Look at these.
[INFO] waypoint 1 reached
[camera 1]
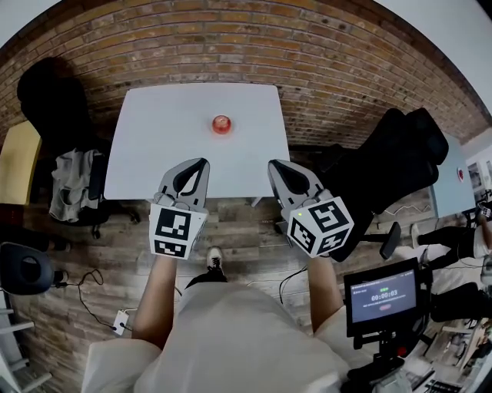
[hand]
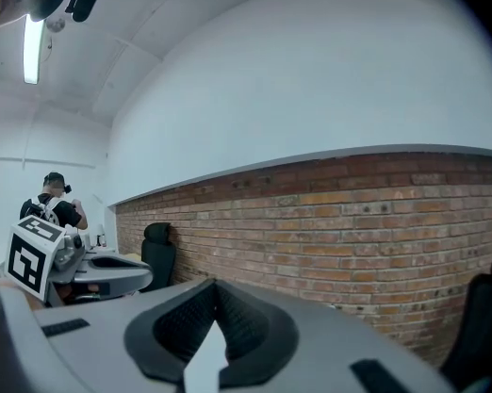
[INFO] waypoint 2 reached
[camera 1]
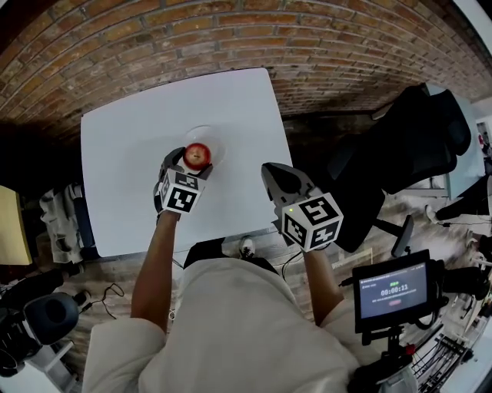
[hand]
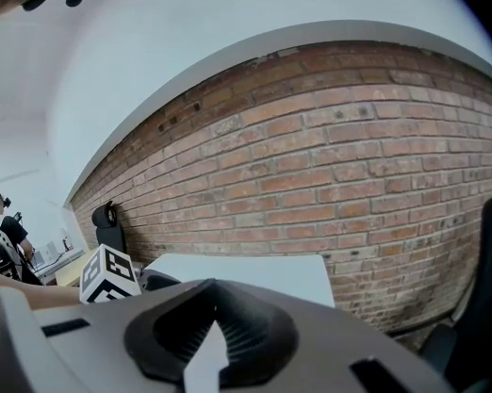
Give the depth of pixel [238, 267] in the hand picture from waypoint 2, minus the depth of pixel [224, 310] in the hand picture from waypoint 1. 410 millimeters
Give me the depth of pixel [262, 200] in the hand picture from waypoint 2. 487 millimeters
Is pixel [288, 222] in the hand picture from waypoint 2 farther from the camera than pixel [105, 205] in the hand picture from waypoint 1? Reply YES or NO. NO
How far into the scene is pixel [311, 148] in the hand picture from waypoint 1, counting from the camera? 518 millimeters
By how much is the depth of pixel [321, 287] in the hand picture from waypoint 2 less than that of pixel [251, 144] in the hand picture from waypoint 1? 291 millimeters
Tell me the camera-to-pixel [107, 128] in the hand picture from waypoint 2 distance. 424 millimeters
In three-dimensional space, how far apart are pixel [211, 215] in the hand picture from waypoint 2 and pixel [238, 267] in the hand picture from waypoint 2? 230 millimeters
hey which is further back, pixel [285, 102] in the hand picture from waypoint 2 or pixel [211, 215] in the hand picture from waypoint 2 Pixel [211, 215] in the hand picture from waypoint 2
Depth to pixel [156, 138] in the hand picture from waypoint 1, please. 963 millimeters
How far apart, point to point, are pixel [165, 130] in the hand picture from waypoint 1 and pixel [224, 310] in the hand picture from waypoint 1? 1170 millimeters
